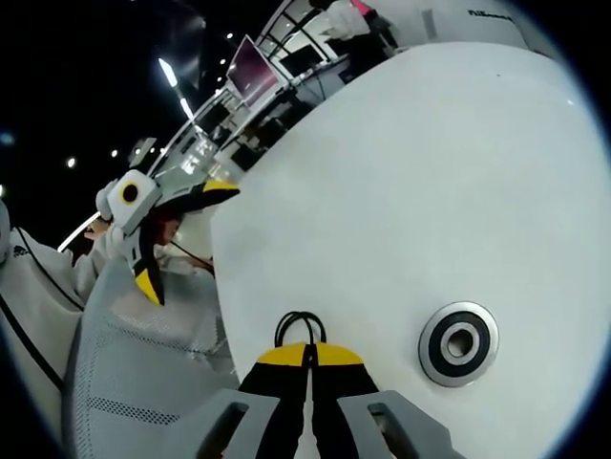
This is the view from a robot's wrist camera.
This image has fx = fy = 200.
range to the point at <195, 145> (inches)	172.3
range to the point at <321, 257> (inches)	6.9
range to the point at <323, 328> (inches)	5.3
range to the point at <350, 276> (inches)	5.7
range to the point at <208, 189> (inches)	8.5
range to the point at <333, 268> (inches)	6.3
